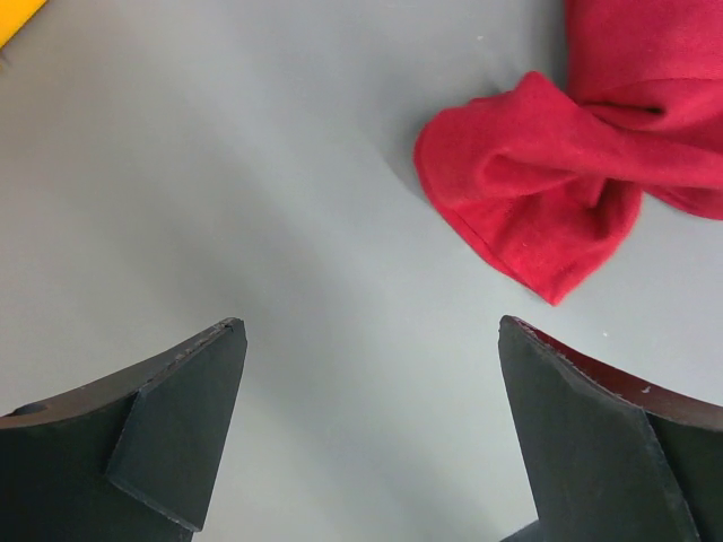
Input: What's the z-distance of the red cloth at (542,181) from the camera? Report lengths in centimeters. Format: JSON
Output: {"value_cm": 20.9}
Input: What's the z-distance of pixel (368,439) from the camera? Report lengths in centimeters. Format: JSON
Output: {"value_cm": 28.6}
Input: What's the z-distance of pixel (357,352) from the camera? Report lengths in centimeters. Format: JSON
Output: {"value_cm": 26.9}
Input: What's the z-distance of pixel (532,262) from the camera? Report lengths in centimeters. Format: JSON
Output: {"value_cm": 24.4}
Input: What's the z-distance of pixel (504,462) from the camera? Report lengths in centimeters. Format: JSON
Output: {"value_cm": 28.8}
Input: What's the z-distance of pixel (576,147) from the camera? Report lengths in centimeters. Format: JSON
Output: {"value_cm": 18.7}
